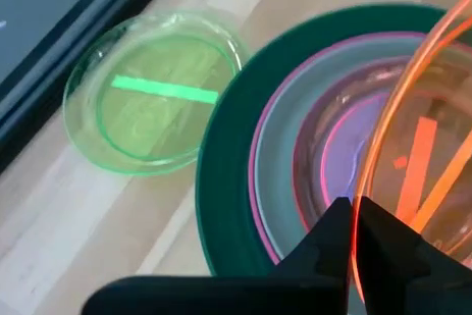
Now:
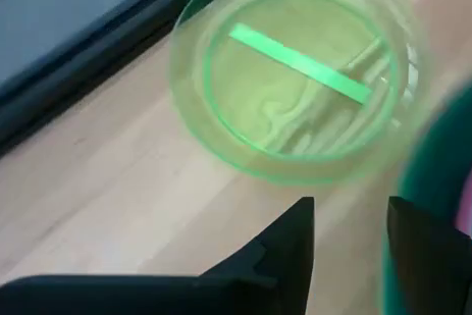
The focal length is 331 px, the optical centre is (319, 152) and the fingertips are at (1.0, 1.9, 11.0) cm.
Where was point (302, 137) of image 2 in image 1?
[174, 138]
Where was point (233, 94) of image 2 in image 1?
[120, 126]
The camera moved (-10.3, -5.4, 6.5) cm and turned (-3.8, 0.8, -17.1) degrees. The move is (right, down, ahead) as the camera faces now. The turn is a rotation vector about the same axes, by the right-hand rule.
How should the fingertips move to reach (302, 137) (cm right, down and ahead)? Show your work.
Match in image 1: (174, 138)
Lens distortion: small
Without the rotation = (174, 138) rotated by (3.8, -0.8, 17.1) degrees = (181, 73)
Parallax in x = 181 − 302 = -121 px
Pixels from centre = 181 − 319 = -138 px
Depth = (focal length × move right − pixels from centre × move ahead) ÷ parallax = (331 × (-10.3) − (-138) × 6.5) ÷ (-121) = (-3409.3 − (-897)) ÷ (-121) = -2512.3 ÷ (-121) = 20.8 cm
Right of the camera = (x − centre x) × depth ÷ focal length = (302 − 319) × 20.8 ÷ 331 = -1.1 cm
Down from the camera = (y − centre y) × depth ÷ focal length = (137 − 152) × 20.8 ÷ 331 = -0.9 cm
From the fingertips = (right, down, depth) − fingertips = (-1.1, -0.9, 20.8) − (1.0, 1.9, 11.0) = (-2.1, -2.8, 9.8) cm
Between the fingers? no
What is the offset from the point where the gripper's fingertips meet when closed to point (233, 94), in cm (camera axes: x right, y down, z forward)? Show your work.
Match in image 1: (120, 126)
Lens distortion: small
Without the rotation = (120, 126) rotated by (3.8, -0.8, 17.1) degrees = (131, 44)
Parallax in x = 131 − 233 = -102 px
Pixels from centre = 131 − 319 = -188 px
Depth = (focal length × move right − pixels from centre × move ahead) ÷ parallax = (331 × (-10.3) − (-188) × 6.5) ÷ (-102) = (-3409.3 − (-1222)) ÷ (-102) = -2187.3 ÷ (-102) = 21.4 cm
Right of the camera = (x − centre x) × depth ÷ focal length = (233 − 319) × 21.4 ÷ 331 = -5.6 cm
Down from the camera = (y − centre y) × depth ÷ focal length = (94 − 152) × 21.4 ÷ 331 = -3.7 cm
From the fingertips = (right, down, depth) − fingertips = (-5.6, -3.7, 21.4) − (1.0, 1.9, 11.0) = (-6.6, -5.6, 10.4) cm
Between the fingers? no
